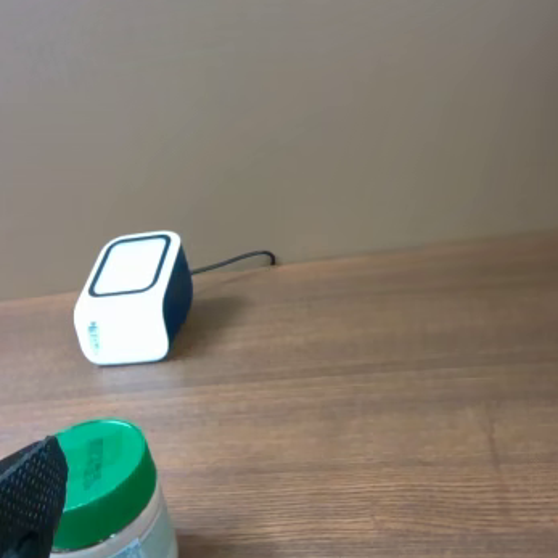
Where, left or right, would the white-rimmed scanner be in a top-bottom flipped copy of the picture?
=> left
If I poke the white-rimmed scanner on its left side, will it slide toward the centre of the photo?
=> yes
